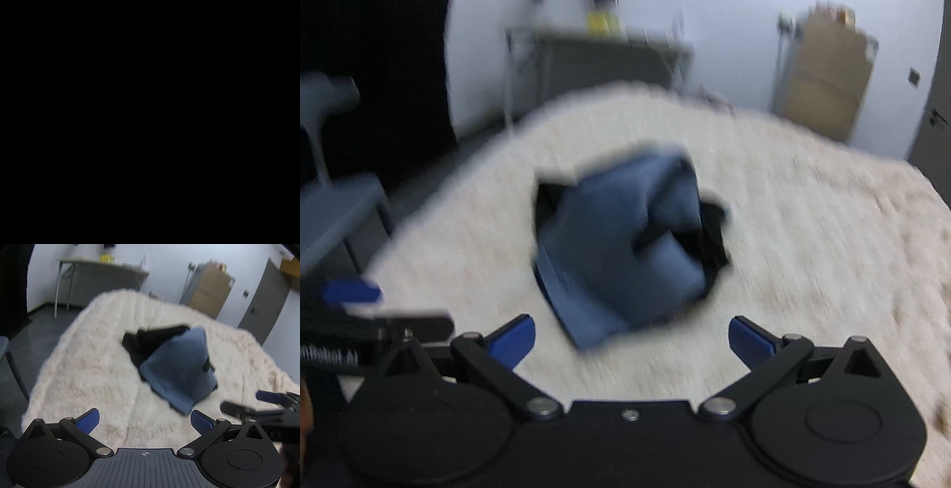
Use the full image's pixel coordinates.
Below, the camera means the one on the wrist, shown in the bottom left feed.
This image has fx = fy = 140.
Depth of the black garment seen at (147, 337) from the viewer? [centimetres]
33.3 centimetres
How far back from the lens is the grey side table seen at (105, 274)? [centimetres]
134.8 centimetres
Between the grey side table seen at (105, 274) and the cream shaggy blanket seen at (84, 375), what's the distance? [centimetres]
173.9 centimetres
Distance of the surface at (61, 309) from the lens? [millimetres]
1586 millimetres
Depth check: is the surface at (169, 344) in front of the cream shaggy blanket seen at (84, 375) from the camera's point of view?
no
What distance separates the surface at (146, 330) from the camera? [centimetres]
34.5 centimetres
